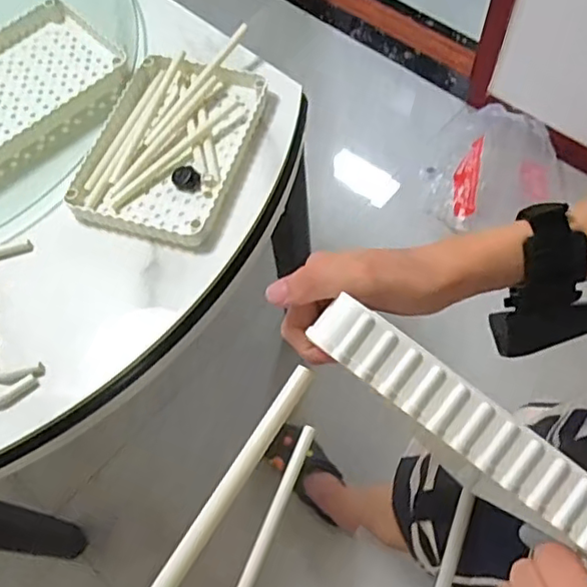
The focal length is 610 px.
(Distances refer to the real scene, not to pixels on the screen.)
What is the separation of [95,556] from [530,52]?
158.6 centimetres

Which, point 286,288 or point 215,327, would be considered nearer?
point 286,288

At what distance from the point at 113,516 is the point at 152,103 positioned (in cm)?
102.0

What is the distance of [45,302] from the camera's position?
766mm

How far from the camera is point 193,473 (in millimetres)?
1588

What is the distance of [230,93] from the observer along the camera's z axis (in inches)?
35.47

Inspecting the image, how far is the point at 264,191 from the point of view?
2.736ft

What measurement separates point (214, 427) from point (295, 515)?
1.416 feet

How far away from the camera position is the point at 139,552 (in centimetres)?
144.9

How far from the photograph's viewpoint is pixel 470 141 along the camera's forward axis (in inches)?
66.06

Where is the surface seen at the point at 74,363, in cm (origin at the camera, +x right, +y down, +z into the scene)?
(-26.2, 8.3, 72.4)

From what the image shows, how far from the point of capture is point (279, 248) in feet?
3.974

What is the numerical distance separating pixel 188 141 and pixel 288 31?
1438 mm

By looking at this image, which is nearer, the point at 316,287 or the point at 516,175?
the point at 316,287

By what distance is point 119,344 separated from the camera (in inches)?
29.15

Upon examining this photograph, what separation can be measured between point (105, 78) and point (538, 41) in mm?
1067

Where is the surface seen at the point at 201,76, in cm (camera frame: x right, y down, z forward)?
(-13.5, -31.9, 89.0)

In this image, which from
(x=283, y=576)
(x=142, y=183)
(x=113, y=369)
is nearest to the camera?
(x=113, y=369)

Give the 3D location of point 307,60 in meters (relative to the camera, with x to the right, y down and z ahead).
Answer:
(0.049, -0.836, 2.174)

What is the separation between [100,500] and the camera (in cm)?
145.4

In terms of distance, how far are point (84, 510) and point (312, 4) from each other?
74.14 inches

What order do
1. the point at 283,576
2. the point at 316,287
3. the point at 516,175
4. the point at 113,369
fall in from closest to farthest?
the point at 316,287
the point at 113,369
the point at 283,576
the point at 516,175

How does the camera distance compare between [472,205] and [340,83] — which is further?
[340,83]
